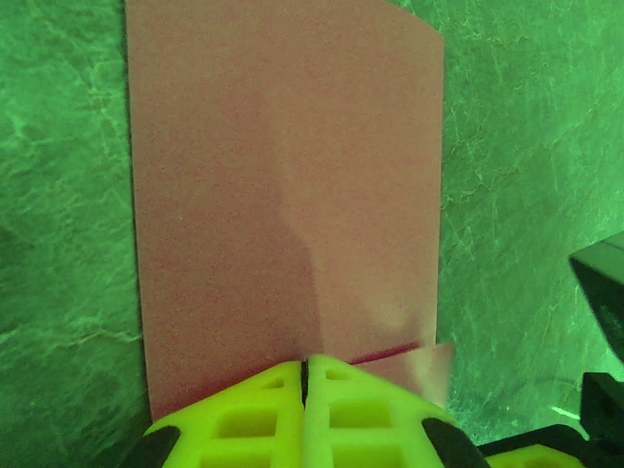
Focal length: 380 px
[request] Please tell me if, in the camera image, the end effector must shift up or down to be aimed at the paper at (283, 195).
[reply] up
